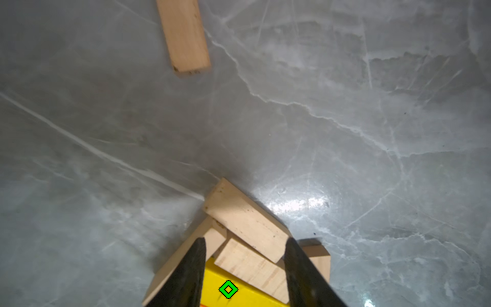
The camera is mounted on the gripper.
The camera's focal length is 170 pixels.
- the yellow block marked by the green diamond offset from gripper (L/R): Left by 13 mm.
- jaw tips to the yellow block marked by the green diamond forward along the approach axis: 16 mm.
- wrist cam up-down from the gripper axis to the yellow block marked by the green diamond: Down by 72 mm.
